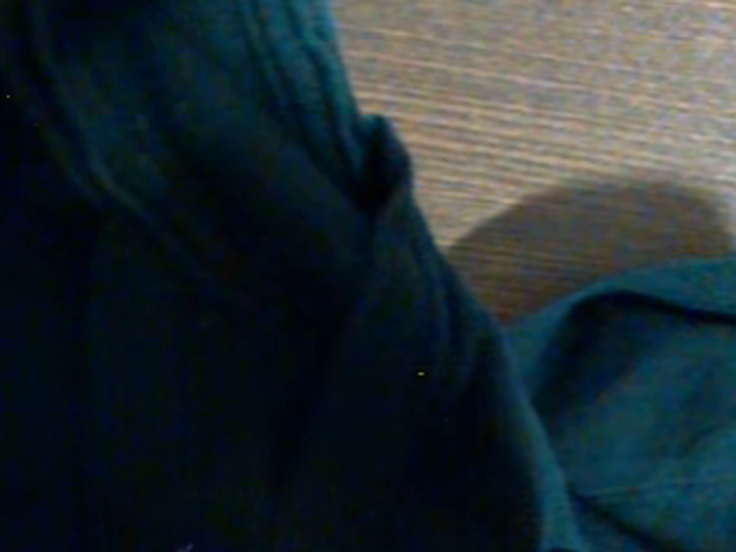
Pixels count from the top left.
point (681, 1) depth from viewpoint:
0.158 m
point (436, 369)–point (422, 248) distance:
0.024 m
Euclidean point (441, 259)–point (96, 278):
0.071 m
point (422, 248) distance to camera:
0.146 m
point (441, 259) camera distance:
0.147 m
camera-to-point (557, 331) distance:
0.152 m
